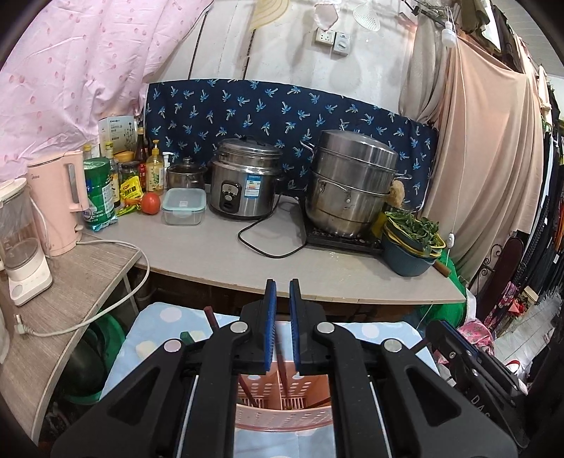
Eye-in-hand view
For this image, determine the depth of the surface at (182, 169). 0.821 m
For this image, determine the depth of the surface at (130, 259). 0.417 m
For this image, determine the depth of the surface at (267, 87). 0.780 m
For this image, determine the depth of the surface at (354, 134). 0.585 m
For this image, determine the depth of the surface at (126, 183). 0.664 m
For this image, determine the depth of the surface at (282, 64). 0.822 m
